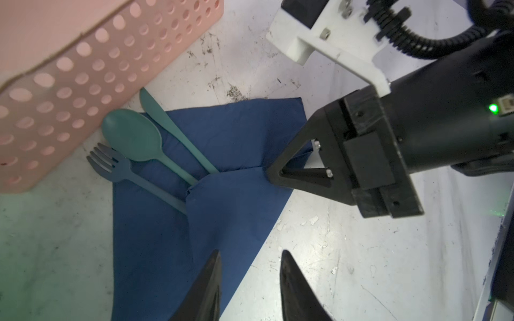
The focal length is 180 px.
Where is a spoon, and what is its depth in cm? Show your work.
Position in the image: (132, 135)
Edge pixels: (105, 116), (194, 177)
Size in the image = sqrt((194 - 105)^2 + (177 - 116)^2) = 108 px
True size: about 9.5 cm
Distance = focal length * true size / size in the image = 180 * 9.5 / 108 = 15.8 cm
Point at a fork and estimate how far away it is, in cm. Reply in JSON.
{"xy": [109, 163], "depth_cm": 16.2}
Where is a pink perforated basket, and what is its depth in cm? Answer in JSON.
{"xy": [57, 100], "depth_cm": 12.9}
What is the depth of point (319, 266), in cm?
17.5
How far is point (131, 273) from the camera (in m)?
0.155
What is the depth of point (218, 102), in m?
0.201
